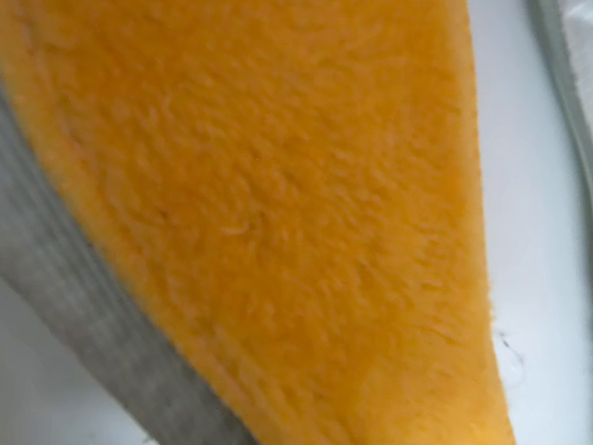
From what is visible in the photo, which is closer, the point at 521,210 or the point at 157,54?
the point at 157,54

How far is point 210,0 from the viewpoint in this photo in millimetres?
74

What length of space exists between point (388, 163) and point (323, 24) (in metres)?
0.025

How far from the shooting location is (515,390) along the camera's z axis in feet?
0.385

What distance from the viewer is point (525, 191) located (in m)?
0.106

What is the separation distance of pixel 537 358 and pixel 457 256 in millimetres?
52

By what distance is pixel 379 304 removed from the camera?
0.084 m

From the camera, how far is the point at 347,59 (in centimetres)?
8.0

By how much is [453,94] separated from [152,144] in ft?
0.181

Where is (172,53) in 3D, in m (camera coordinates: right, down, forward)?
(-0.018, -0.024, 0.073)

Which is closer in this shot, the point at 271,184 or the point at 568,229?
the point at 271,184

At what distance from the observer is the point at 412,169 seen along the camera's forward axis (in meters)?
0.085

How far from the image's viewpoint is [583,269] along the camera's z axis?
0.380ft

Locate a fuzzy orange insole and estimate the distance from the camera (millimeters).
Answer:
[242,151], 77 millimeters

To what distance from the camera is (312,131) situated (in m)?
0.079

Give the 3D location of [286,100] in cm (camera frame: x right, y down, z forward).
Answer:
(-0.1, -1.9, 7.8)

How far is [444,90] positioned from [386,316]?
42mm
